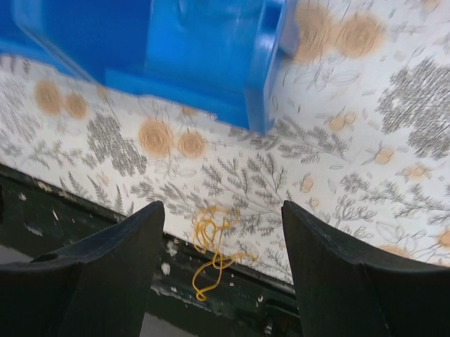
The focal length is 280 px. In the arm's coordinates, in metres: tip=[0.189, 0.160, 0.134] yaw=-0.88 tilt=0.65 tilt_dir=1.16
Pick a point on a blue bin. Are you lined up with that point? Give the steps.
Blue bin: at (208, 55)
Going straight down, the gripper lands at: (266, 154)
Gap right in the image ~ -0.055 m
Gap up in the image ~ 0.089 m
Image right, in the arm's axes = (cos(yaw), sin(yaw)) = (cos(-0.88), sin(-0.88)) = (0.637, -0.771)
Image up, in the arm's axes = (-sin(yaw), cos(yaw)) = (0.771, 0.637)
Move = gap right * image right + gap up * image up = -0.055 * (0.637, -0.771) + 0.089 * (0.771, 0.637) = (0.034, 0.099) m
New position = tip + move = (0.189, 0.160) + (0.034, 0.099) = (0.223, 0.259) m
Distance to move = sqrt(0.034**2 + 0.099**2) = 0.105 m
Lined up (within 0.02 m)? 0.105 >= 0.02, so no
